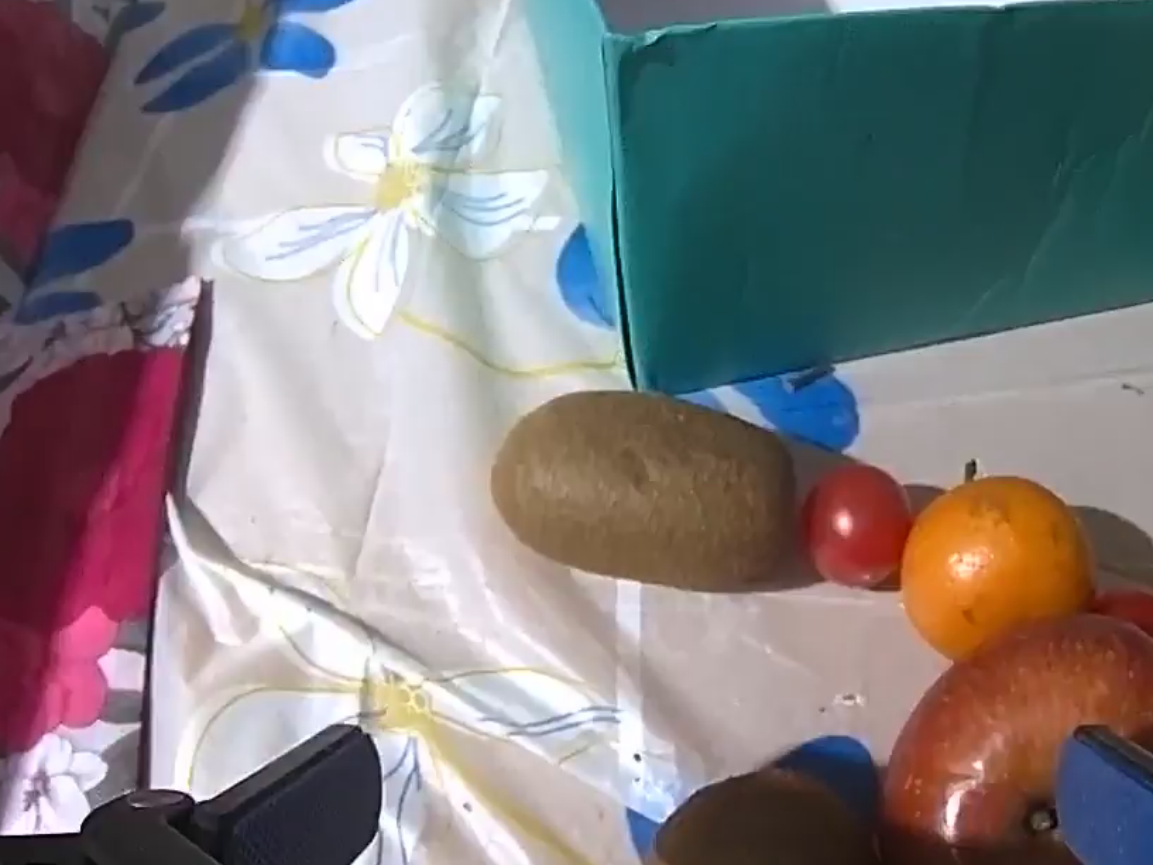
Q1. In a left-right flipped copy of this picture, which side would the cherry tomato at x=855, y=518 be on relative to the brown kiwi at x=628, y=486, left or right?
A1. left

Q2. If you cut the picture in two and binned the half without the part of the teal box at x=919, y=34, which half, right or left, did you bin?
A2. left

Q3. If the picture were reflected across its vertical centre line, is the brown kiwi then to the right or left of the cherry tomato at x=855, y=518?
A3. right

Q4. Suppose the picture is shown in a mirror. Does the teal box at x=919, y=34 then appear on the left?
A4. yes

